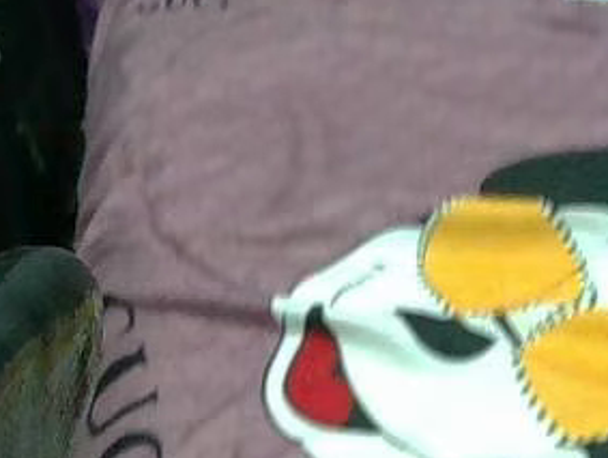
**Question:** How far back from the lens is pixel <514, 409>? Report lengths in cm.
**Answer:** 30.6 cm.

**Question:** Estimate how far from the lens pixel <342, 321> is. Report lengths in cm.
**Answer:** 35.4 cm.

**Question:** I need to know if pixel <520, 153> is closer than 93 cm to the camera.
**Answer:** Yes.

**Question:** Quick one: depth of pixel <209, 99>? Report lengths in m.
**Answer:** 0.550 m.

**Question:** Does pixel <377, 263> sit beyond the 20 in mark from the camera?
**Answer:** No.

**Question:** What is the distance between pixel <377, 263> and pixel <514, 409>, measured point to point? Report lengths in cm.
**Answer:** 10.4 cm.

